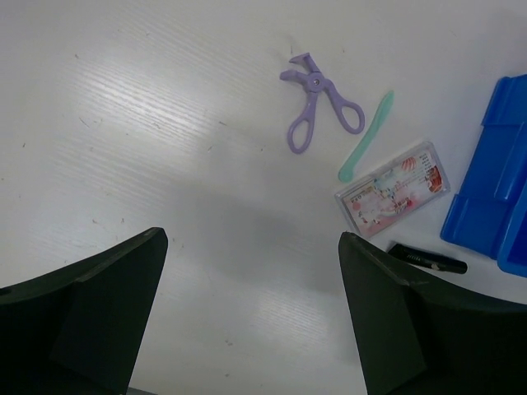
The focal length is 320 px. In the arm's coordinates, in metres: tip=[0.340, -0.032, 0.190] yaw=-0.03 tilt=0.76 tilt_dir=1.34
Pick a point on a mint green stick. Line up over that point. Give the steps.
Mint green stick: pixel (384, 106)
Where the gripper would land: (225, 191)
Error right in the image ~ 0.164 m
Error up in the image ~ 0.088 m
Image right, in the arm's axes = (cos(yaw), sin(yaw)) = (cos(-0.03), sin(-0.03)) = (1.000, -0.030)
Image up, in the arm's axes = (-sin(yaw), cos(yaw)) = (0.030, 1.000)
Move = error right * image right + error up * image up = 0.164 * (1.000, -0.030) + 0.088 * (0.030, 1.000) = (0.167, 0.083) m
Target = tip + move = (0.340, -0.032) + (0.167, 0.083) = (0.507, 0.051) m
Length of the move = sqrt(0.167**2 + 0.083**2) = 0.186 m
Lined up before the move (within 0.02 m)? 0.186 >= 0.02, so no
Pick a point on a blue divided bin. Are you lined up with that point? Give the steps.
Blue divided bin: pixel (486, 222)
Where the gripper would land: (225, 191)
Error right in the image ~ 0.254 m
Error up in the image ~ -0.028 m
Image right, in the arm's axes = (cos(yaw), sin(yaw)) = (cos(-0.03), sin(-0.03)) = (1.000, -0.030)
Image up, in the arm's axes = (-sin(yaw), cos(yaw)) = (0.030, 1.000)
Move = error right * image right + error up * image up = 0.254 * (1.000, -0.030) + (-0.028) * (0.030, 1.000) = (0.253, -0.036) m
Target = tip + move = (0.340, -0.032) + (0.253, -0.036) = (0.593, -0.068) m
Length of the move = sqrt(0.253**2 + (-0.036)**2) = 0.256 m
Lined up (within 0.02 m)? 0.256 >= 0.02, so no
